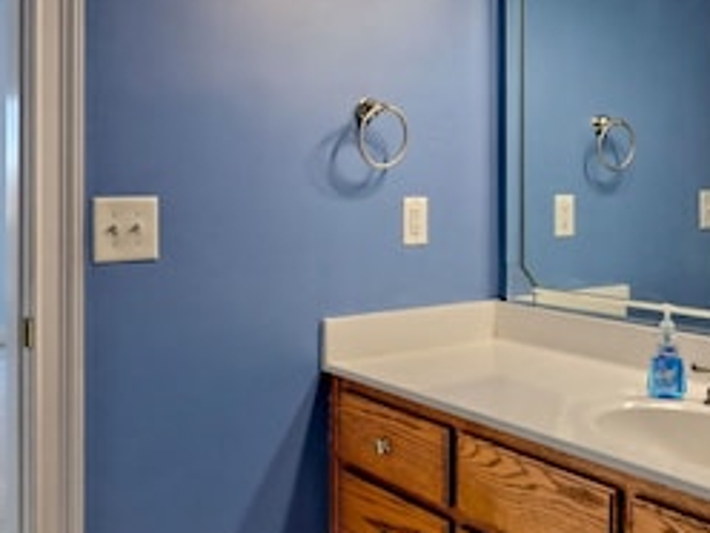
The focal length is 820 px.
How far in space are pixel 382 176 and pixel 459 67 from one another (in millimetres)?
380

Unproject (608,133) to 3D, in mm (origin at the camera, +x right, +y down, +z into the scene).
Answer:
(631, -335, 1963)

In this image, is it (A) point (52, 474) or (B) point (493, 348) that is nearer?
(A) point (52, 474)

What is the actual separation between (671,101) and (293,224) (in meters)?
0.92

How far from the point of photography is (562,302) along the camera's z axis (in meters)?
2.07

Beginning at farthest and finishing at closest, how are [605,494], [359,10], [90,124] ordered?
[359,10] → [90,124] → [605,494]

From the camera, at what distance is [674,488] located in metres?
1.17

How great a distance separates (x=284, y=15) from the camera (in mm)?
1811

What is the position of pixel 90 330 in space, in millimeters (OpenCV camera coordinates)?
(-510, 116, 1653)

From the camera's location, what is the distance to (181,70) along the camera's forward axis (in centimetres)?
170

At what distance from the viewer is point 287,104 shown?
1.84m

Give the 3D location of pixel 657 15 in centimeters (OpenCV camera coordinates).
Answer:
(72, -60, 184)

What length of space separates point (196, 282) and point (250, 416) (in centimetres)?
33

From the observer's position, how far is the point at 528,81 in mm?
2121

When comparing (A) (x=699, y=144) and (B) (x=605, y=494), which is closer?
(B) (x=605, y=494)

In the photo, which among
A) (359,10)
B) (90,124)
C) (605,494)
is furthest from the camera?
(359,10)

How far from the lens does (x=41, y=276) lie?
5.16ft

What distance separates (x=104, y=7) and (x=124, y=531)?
1044 millimetres

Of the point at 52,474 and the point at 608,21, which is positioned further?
the point at 608,21

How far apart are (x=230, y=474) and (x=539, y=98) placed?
1195 mm

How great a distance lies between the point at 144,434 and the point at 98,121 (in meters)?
0.64

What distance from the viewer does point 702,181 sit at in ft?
5.77

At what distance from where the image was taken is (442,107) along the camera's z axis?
208 centimetres
